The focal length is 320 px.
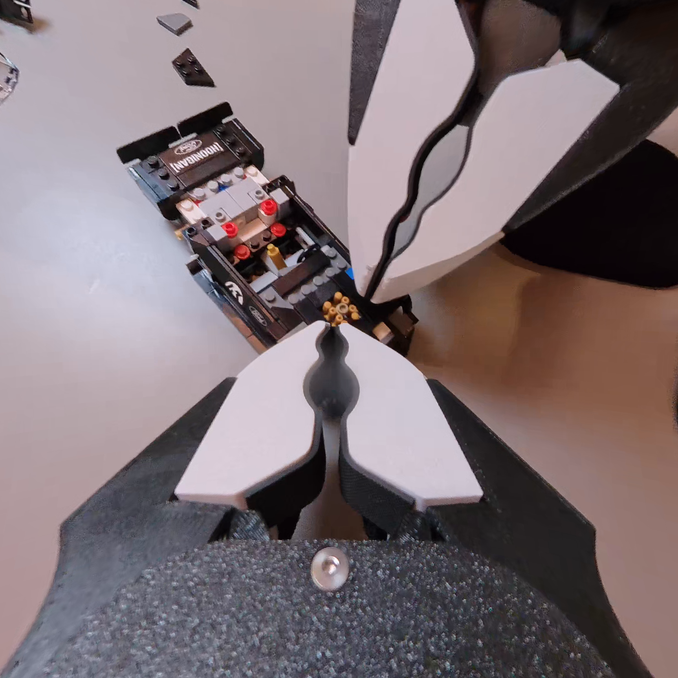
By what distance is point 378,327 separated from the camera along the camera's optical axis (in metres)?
0.157

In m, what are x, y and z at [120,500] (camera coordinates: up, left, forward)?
(-0.032, 0.042, 0.060)

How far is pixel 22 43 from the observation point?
0.644 ft

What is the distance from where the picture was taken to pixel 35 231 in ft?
0.537

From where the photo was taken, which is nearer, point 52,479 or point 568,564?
point 568,564

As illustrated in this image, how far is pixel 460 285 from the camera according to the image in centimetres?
20.7

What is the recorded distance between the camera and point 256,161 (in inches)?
6.90

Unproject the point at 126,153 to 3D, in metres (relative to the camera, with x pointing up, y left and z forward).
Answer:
(0.088, 0.101, 0.154)

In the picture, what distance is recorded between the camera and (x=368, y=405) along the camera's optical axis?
0.279ft

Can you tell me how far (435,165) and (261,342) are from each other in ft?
0.596

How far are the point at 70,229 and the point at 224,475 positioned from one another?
0.581 ft

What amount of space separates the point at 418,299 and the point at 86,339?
179 millimetres

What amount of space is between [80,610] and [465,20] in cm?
15.2

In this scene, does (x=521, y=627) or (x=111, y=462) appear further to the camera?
(x=111, y=462)

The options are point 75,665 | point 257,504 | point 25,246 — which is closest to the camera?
point 75,665

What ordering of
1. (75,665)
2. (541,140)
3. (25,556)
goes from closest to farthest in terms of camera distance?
(75,665) < (541,140) < (25,556)

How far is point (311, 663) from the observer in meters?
0.038

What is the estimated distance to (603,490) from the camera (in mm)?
182

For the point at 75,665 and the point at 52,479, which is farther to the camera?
the point at 52,479

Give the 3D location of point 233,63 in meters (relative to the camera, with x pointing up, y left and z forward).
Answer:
(0.188, 0.072, 0.225)

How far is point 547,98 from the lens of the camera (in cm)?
8.9

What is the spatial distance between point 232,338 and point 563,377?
0.203m

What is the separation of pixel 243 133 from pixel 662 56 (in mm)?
164
